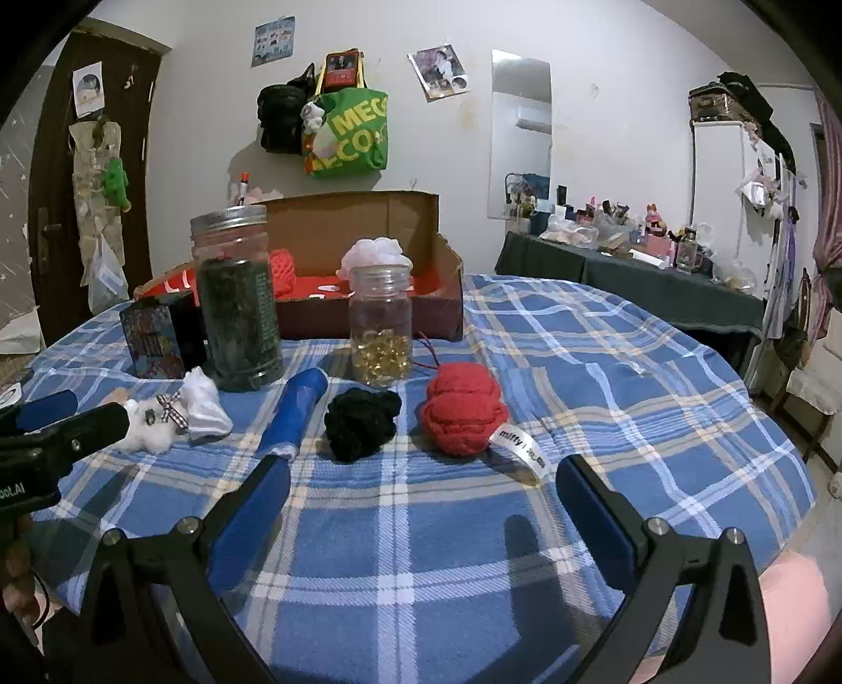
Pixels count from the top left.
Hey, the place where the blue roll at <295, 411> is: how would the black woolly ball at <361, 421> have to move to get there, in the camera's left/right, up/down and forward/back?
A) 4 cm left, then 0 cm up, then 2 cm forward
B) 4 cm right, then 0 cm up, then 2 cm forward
A) 4 cm left, then 0 cm up, then 2 cm forward

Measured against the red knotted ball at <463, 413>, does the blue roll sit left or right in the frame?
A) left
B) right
A) left

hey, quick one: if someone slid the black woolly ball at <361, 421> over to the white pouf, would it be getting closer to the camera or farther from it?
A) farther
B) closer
A) farther

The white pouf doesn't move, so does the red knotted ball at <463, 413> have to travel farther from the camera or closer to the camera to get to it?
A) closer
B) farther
B) farther

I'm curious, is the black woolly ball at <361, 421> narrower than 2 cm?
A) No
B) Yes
A) No

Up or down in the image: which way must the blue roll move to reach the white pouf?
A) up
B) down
A) up

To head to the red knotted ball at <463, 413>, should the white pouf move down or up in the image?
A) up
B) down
B) down

